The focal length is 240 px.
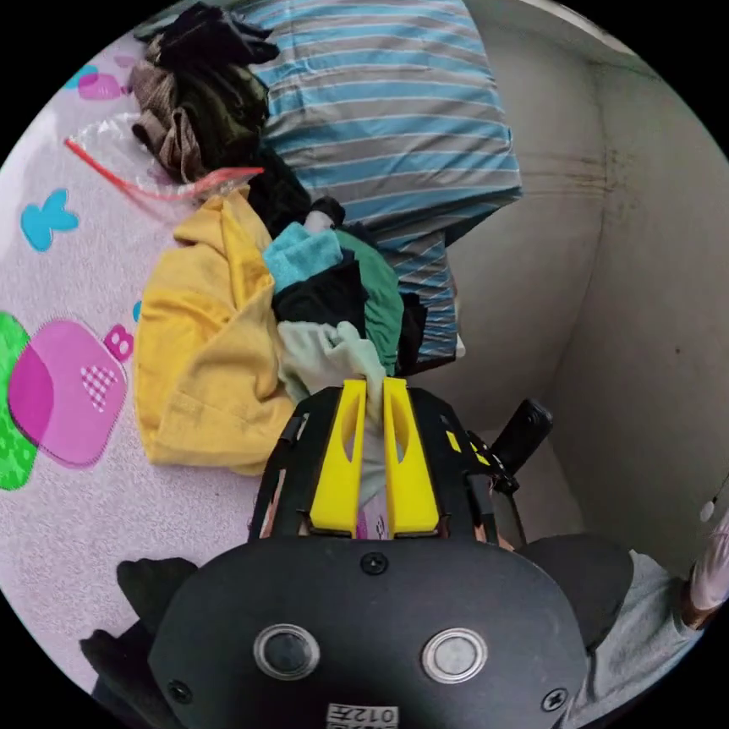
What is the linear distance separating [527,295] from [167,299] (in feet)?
8.286

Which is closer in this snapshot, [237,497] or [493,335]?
[237,497]

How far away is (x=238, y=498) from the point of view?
0.958 feet

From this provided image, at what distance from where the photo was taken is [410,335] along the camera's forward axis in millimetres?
1139

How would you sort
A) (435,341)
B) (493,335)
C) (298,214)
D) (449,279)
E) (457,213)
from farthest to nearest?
(493,335), (435,341), (449,279), (457,213), (298,214)

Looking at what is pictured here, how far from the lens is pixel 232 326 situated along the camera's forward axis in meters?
0.266

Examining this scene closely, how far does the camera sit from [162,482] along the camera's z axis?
0.193 m

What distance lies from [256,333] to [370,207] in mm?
747

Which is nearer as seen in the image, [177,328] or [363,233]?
[177,328]

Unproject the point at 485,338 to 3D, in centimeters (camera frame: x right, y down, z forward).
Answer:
(122.2, -27.6, 223.0)

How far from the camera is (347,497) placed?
6.6 centimetres

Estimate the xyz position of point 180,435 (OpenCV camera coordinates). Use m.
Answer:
(-0.178, 0.064, 0.183)

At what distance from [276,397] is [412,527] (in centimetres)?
28.3

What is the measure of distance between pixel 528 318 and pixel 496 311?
47.5 centimetres

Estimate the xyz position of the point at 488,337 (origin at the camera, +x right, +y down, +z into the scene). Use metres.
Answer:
(1.250, -0.286, 2.227)

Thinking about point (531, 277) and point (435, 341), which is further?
point (531, 277)

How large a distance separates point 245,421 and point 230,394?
3.5 centimetres

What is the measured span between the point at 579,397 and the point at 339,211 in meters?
3.585

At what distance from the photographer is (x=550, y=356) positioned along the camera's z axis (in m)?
2.615

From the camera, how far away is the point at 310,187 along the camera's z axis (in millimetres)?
702

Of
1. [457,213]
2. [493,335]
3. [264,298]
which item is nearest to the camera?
[264,298]

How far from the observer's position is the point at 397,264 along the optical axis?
3.472 feet

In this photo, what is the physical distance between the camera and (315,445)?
0.272ft
